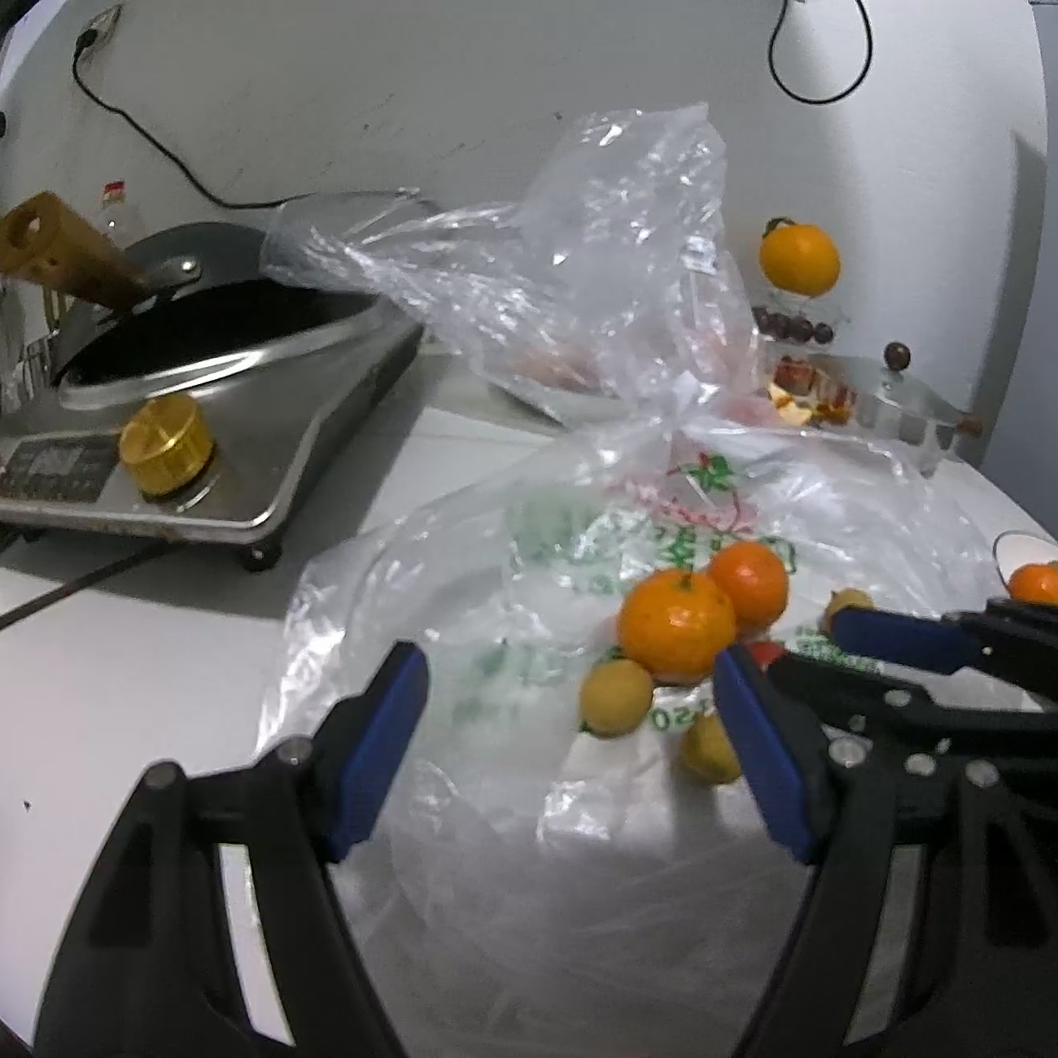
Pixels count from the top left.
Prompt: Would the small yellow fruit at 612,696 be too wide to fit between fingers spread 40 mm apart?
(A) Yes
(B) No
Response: B

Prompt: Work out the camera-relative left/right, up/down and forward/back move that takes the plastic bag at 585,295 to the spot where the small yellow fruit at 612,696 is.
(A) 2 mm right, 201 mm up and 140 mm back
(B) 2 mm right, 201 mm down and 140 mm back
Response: B

